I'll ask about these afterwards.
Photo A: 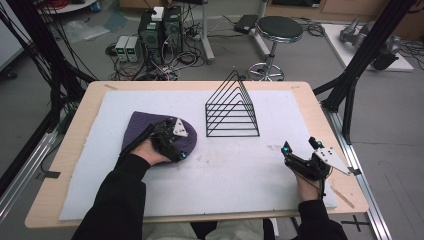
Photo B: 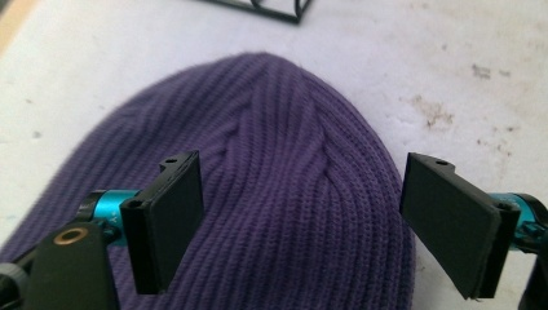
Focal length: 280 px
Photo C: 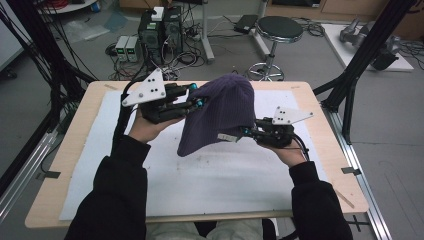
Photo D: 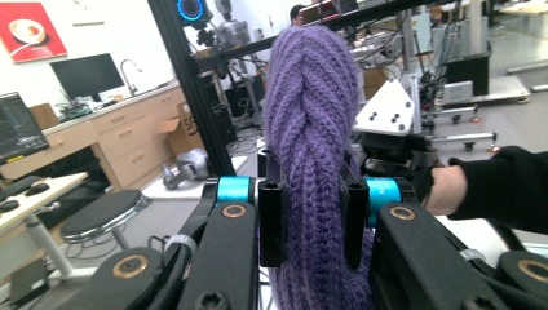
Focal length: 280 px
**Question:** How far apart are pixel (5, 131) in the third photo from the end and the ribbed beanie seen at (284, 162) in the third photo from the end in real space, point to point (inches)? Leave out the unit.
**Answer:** 9.1

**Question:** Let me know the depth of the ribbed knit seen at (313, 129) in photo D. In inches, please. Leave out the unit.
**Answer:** 3.4

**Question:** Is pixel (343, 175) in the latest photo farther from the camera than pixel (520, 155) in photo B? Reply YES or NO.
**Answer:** NO

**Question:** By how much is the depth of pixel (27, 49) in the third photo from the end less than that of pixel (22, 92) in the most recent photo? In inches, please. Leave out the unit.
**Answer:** 87.2

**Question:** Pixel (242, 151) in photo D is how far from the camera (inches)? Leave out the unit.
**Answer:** 117.9

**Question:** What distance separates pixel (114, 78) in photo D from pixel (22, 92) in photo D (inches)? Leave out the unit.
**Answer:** 33.0

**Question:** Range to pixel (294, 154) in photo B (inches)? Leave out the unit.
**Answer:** 5.1

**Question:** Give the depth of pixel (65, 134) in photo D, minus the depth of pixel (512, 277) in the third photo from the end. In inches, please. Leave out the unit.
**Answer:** 84.6

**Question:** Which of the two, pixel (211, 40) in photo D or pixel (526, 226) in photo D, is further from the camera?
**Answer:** pixel (211, 40) in photo D

